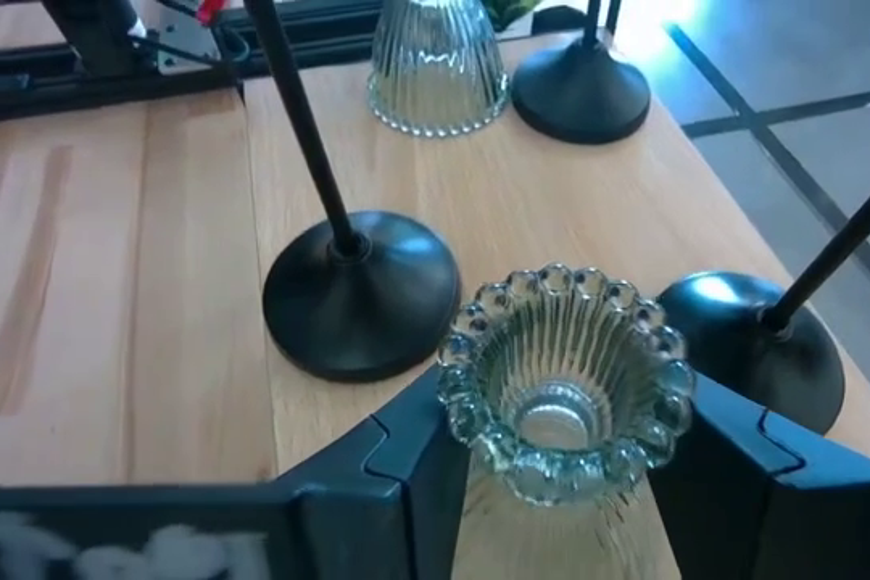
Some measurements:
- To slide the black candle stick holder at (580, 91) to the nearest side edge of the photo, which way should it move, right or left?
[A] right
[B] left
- [A] right
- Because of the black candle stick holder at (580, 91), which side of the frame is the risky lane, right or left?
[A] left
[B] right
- [B] right
